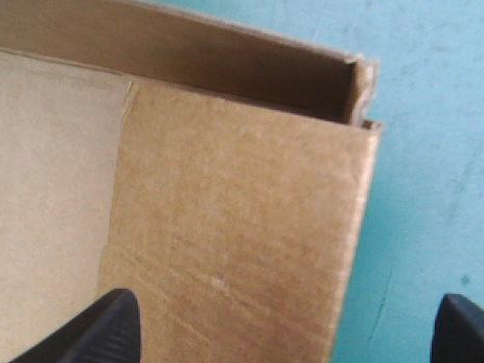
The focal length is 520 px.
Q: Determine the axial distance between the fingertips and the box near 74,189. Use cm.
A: 11.3 cm.
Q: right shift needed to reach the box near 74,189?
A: Nope.
